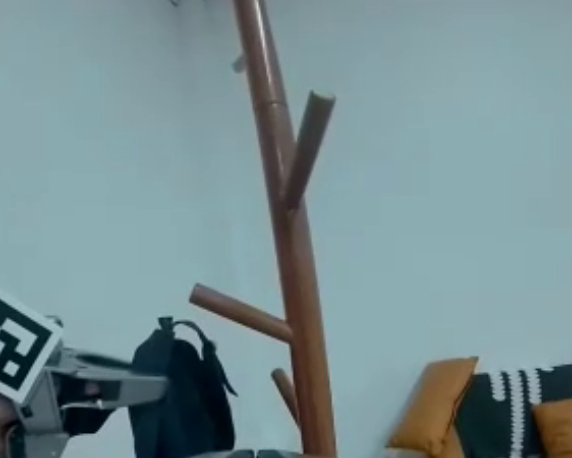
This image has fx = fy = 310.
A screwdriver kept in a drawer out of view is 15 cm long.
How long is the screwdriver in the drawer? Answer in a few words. 15 cm
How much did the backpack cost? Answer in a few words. Can't tell from the photo.
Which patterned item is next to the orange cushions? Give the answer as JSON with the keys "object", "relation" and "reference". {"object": "dark fabric with white stripes", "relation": "next to", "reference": "orange cushions"}
How far does the low peg at pixel 237,314 sit from pixel 261,178? Reply in plain English. Straight line: 106.2 cm.
Depth estimate for the low peg at pixel 237,314, please. Reply in plain English. About 22.8 cm from the camera.
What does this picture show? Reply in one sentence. A brown wooden coat stand with angled pegs rises in front of a pale wall, with a dark backpack, part of a grey gripper with a black-and-white marker, and some orange cushions lower down.
Which is closer to where the photo was taken from, pixel 302,167 or pixel 261,178? Reply in plain English. Pixel 302,167 is closer to the camera.
